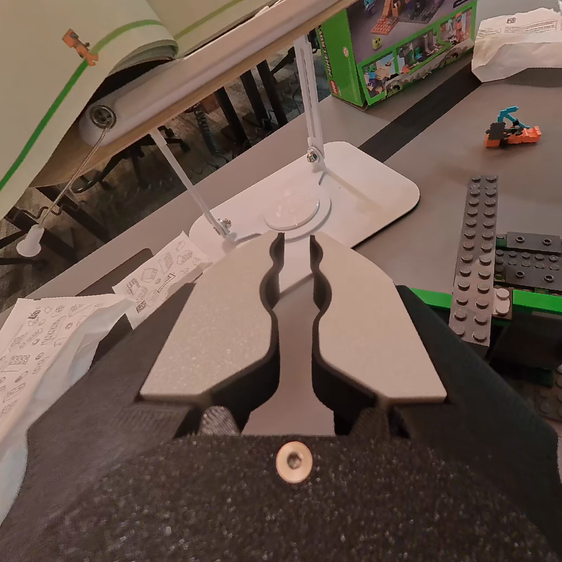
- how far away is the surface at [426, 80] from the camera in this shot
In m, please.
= 0.384
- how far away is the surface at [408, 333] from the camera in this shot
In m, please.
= 0.078
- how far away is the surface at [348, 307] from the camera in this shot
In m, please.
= 0.086
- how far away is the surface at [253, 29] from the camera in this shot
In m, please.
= 0.167
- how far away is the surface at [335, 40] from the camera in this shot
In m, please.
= 0.357
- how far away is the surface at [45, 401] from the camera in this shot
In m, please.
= 0.241
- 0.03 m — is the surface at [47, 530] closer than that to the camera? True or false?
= false
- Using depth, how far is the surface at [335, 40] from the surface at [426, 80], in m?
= 0.140
